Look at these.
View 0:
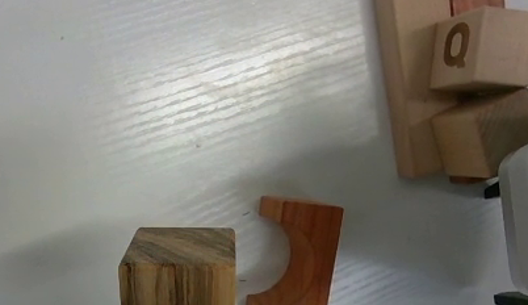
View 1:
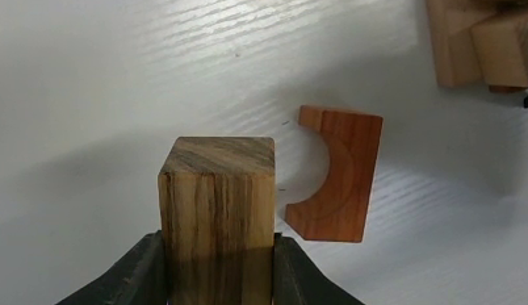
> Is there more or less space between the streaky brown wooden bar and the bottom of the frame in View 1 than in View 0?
more
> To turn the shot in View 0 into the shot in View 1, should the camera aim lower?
yes
